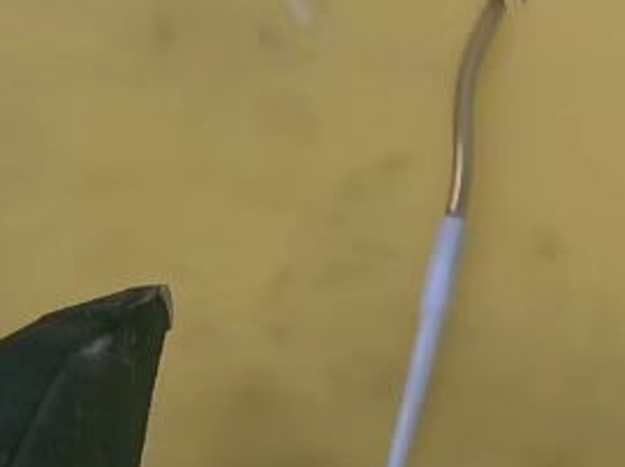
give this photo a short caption thin cable-like item on a yellowish surface
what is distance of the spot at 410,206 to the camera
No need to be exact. 13 centimeters.
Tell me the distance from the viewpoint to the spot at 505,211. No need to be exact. 13 centimeters.
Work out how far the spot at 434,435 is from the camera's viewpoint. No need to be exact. 12 centimeters.
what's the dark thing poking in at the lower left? it looks like the tip of a gripper finger or jaw.
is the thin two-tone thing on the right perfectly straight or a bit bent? a bit bent near the top
